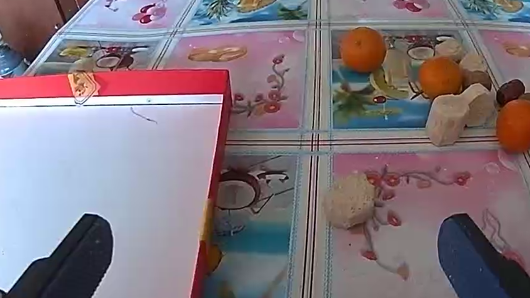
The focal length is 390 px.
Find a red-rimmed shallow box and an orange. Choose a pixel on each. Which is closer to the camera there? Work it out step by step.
Red-rimmed shallow box: at (18, 160), depth ≈ 24.6 cm
Orange: at (363, 49), depth ≈ 28.3 cm
Comparison: 24.6 < 28.3
Closer: red-rimmed shallow box
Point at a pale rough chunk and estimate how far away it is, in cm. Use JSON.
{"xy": [349, 200], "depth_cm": 21.1}
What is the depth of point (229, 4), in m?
0.42
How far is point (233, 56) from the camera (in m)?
0.34
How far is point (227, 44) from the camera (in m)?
0.35
